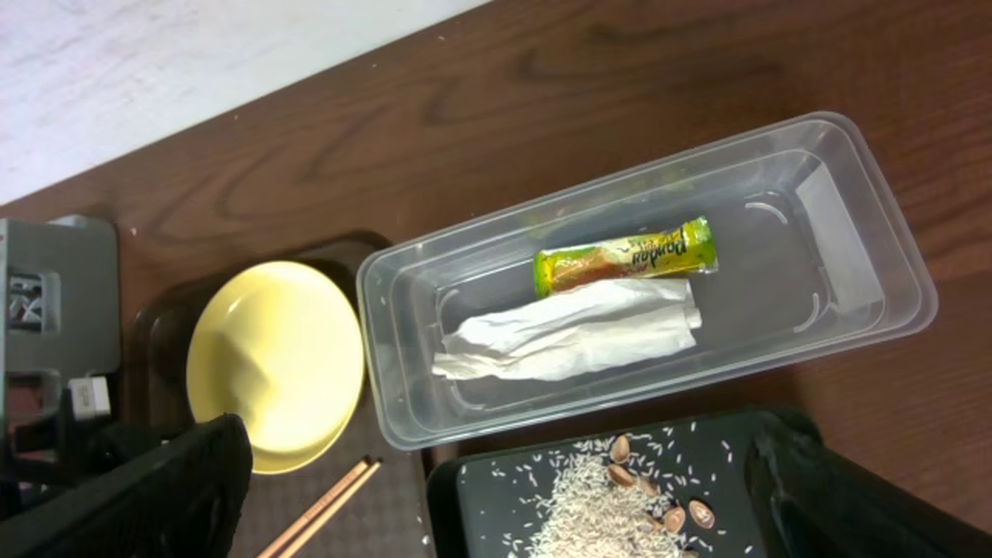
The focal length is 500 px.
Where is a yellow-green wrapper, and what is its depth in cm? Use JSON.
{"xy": [676, 250], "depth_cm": 36.3}
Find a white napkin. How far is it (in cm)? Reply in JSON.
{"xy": [617, 323], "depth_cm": 35.8}
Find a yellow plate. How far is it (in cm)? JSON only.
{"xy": [276, 358], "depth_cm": 46.5}
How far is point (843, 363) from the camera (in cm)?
34.4
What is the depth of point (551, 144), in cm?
42.9
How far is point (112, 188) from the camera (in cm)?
56.6
